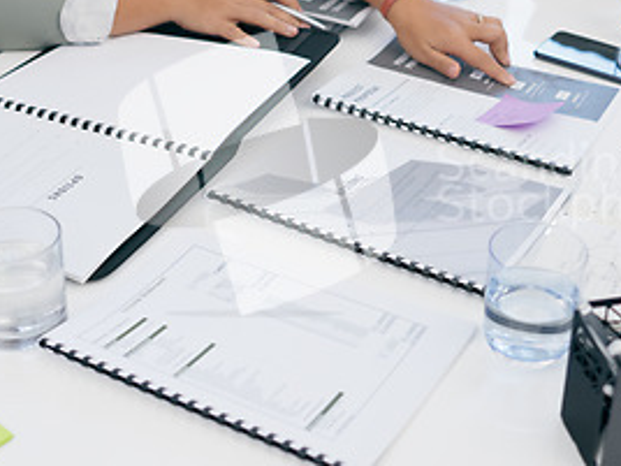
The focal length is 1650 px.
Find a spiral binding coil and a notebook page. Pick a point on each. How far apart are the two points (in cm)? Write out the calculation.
Spiral binding coil: pixel (351, 244), depth ≈ 135.9 cm
Notebook page: pixel (388, 191), depth ≈ 142.7 cm
Offset across the image ≈ 5.2 cm
Depth offset = 142.7 − 135.9 = 6.8 cm
Total distance = √(offset across the image² + depth offset²) = √(5.2² + 6.8²) = 8.6 cm
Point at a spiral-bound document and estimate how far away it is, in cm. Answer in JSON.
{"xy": [77, 142], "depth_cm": 145.8}
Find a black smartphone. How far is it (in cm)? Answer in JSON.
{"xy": [608, 61], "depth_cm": 166.6}
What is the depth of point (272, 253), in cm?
135.7
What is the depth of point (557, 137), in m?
1.514
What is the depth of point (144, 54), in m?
1.603
